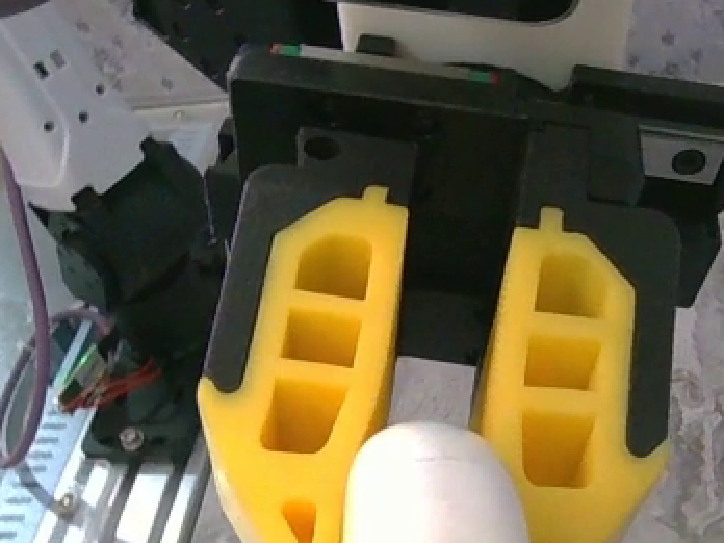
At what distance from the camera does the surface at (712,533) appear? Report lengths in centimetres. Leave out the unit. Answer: 38.8
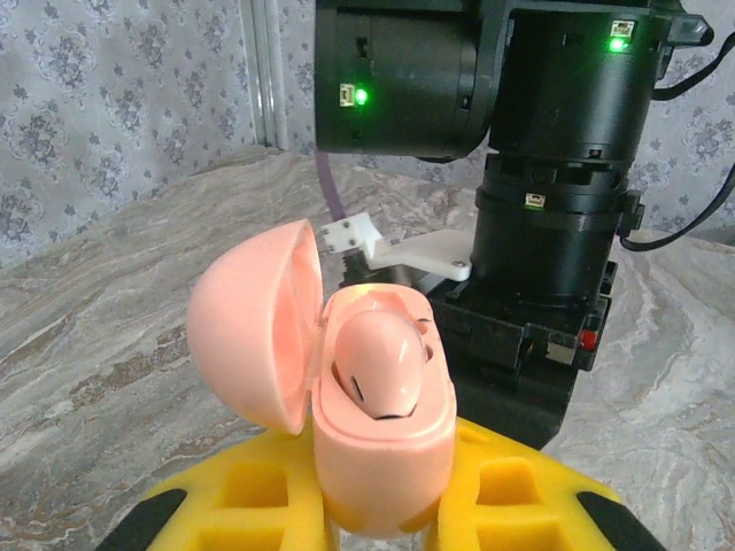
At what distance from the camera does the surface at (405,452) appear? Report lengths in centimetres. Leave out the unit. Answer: 5.6
